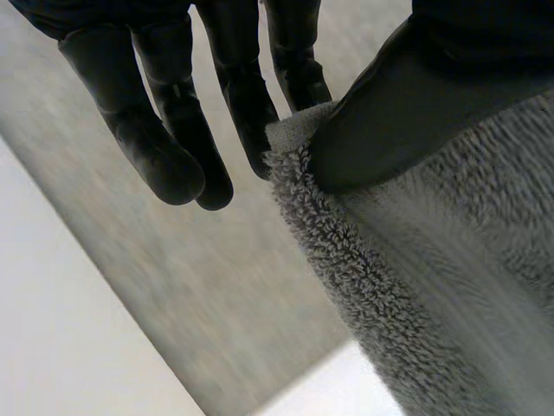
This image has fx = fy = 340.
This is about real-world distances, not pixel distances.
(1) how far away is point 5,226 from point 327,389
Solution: 61 cm
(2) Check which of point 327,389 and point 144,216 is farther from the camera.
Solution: point 144,216
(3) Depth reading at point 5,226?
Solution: 57 cm
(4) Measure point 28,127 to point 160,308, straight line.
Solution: 45 cm
